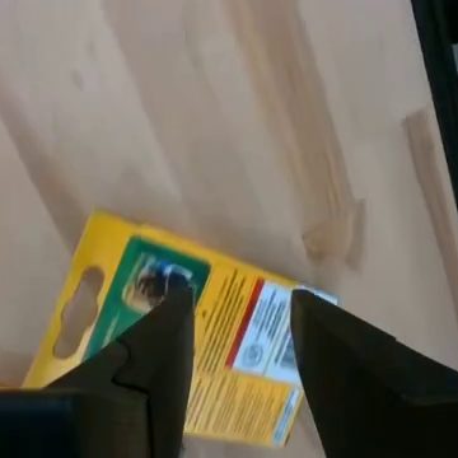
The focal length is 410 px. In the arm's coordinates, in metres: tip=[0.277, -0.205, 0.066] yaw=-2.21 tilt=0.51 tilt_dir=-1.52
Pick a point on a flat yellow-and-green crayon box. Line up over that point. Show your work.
Flat yellow-and-green crayon box: pixel (223, 333)
Spot straight below the gripper: (189, 283)
Error right in the picture ~ 0.015 m
Error up in the picture ~ -0.020 m
Picture right, in the arm's axes = (cos(yaw), sin(yaw)) = (cos(-2.21), sin(-2.21)) = (-0.597, -0.803)
Picture up, in the arm's axes = (-sin(yaw), cos(yaw)) = (0.803, -0.597)
Move = error right * picture right + error up * picture up = 0.015 * (-0.597, -0.803) + (-0.020) * (0.803, -0.597) = (-0.025, 0.000) m
Target = tip + move = (0.277, -0.205) + (-0.025, 0.000) = (0.252, -0.205) m
Distance to move = sqrt((-0.025)**2 + 0.000**2) = 0.025 m
Lined up before the move (within 0.02 m)? 0.025 >= 0.02, so no
